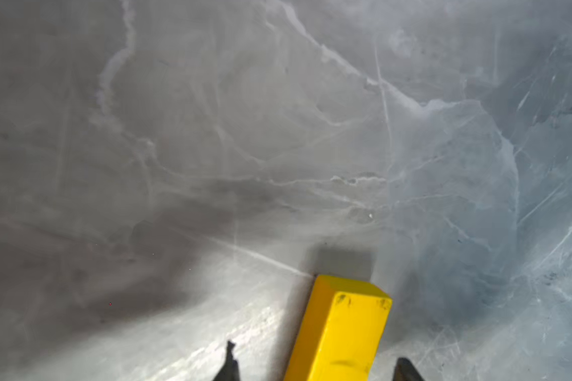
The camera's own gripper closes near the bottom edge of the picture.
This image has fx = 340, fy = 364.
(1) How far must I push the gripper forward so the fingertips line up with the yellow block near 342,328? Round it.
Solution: 3 centimeters
